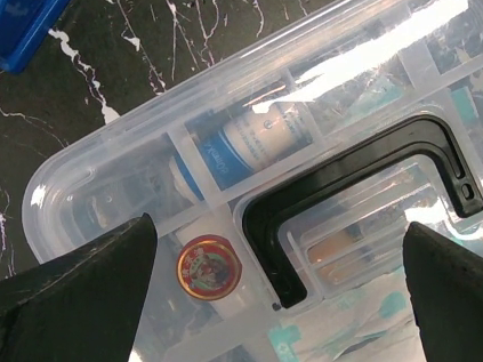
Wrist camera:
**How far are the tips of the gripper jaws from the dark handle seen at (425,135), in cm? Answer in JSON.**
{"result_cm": 5.9}

